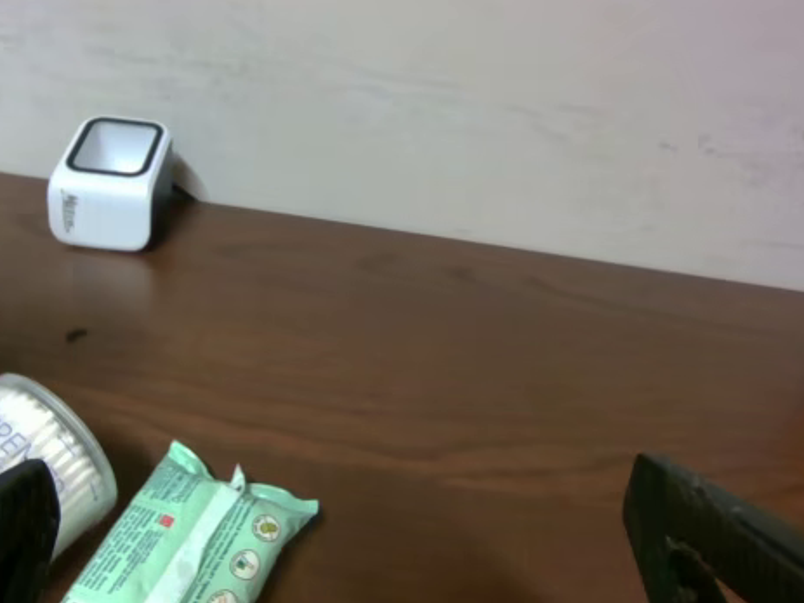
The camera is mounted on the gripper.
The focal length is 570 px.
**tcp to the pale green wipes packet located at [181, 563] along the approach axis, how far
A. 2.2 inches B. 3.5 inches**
B. 3.5 inches

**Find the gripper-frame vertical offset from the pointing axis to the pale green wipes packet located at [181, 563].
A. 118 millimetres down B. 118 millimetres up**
A. 118 millimetres down

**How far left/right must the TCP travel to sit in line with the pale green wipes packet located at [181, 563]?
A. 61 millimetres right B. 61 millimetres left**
B. 61 millimetres left

